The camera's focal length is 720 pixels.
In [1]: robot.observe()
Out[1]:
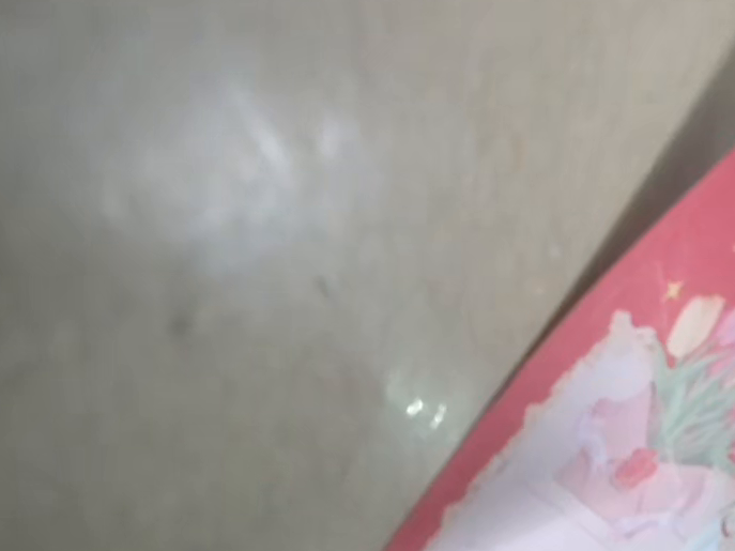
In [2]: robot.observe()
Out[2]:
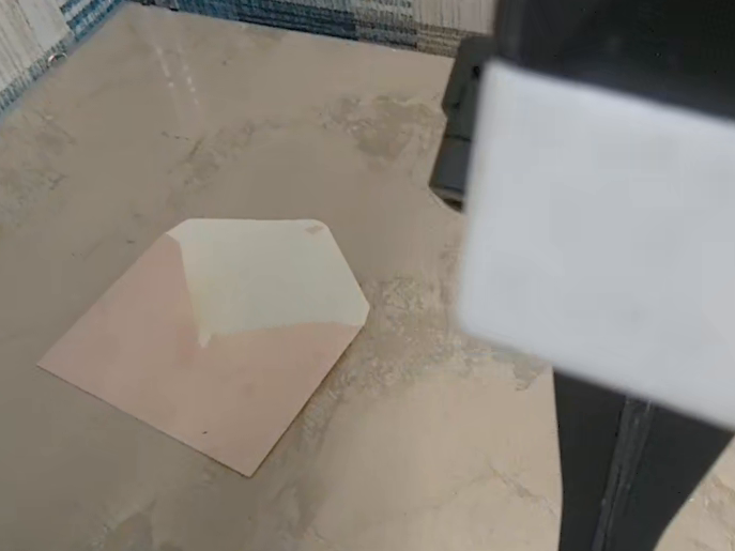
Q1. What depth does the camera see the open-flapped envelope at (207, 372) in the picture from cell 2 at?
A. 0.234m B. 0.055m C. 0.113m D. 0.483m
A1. D

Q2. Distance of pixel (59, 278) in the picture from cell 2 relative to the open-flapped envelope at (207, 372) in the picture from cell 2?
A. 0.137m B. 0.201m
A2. A

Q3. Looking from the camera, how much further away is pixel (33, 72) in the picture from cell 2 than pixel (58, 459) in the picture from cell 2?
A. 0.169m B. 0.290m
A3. B

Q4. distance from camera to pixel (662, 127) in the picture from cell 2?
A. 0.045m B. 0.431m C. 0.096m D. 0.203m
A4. A

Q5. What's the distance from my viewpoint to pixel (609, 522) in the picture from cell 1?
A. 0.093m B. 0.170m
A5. A

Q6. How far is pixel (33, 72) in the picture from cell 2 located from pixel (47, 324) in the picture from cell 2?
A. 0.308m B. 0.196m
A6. A

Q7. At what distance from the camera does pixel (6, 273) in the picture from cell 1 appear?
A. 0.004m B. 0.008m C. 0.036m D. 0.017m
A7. C

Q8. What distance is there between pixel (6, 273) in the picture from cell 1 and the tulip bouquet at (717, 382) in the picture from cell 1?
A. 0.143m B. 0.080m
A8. B

